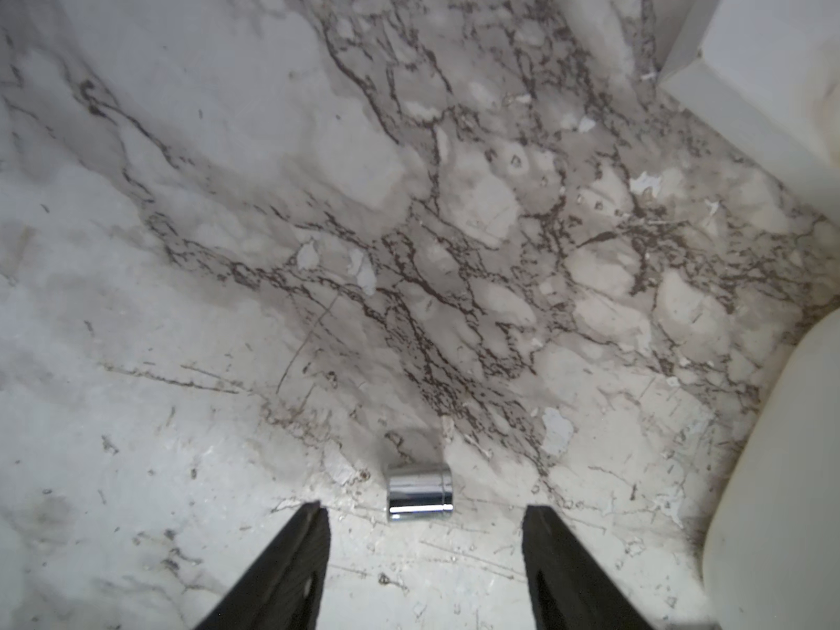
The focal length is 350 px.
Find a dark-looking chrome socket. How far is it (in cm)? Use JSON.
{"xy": [421, 495], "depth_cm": 11.2}
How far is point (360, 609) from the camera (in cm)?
12.9
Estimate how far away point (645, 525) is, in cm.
14.2
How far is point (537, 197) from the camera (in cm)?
12.2
